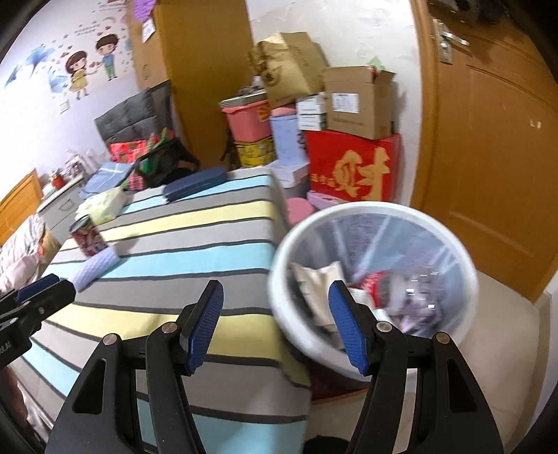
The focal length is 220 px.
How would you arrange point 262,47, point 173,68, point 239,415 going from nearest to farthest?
1. point 239,415
2. point 262,47
3. point 173,68

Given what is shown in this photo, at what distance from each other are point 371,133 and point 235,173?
50.5cm

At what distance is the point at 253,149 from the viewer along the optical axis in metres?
1.04

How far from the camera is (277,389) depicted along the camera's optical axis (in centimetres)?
13.8

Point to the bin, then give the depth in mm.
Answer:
[349, 209], 292 mm

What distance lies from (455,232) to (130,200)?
1.19 m

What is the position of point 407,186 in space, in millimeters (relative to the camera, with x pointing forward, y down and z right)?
(806, -203, 594)

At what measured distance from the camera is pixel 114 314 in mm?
202

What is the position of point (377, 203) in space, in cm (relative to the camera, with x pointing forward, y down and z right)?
(28.9, -4.3, 15.2)

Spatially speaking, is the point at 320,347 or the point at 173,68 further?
the point at 173,68

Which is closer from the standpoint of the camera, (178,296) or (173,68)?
(178,296)

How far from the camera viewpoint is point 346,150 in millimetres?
776

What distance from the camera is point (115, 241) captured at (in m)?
0.34

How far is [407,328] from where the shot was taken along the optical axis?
0.21 meters

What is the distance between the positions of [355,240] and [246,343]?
233mm

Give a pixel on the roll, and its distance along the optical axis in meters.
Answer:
(96, 267), 0.251 meters

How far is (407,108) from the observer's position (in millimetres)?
615

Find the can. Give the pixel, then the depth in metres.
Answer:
[89, 235], 0.254 metres

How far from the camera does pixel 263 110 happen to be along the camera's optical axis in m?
0.94

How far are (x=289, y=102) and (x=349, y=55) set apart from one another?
35.8 centimetres
